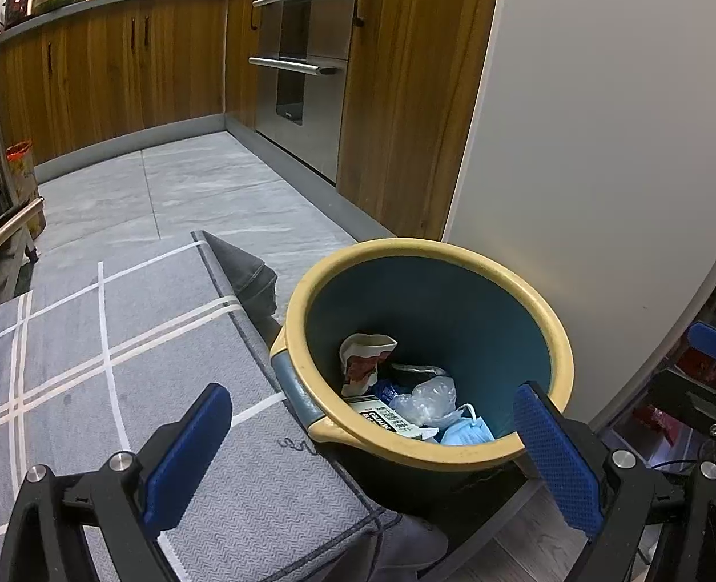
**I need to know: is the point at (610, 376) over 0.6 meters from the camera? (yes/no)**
no

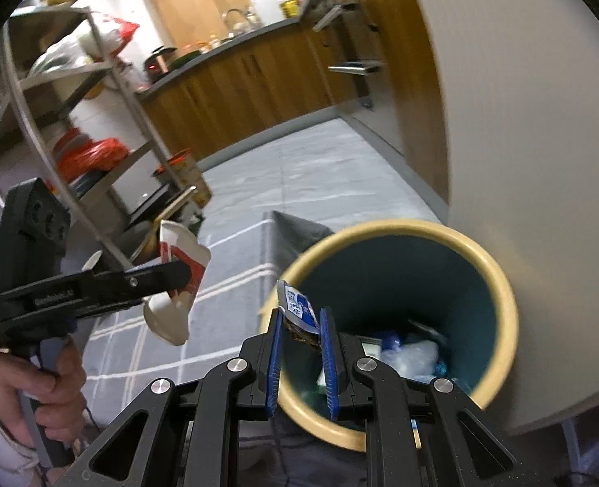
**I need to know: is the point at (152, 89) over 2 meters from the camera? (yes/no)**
no

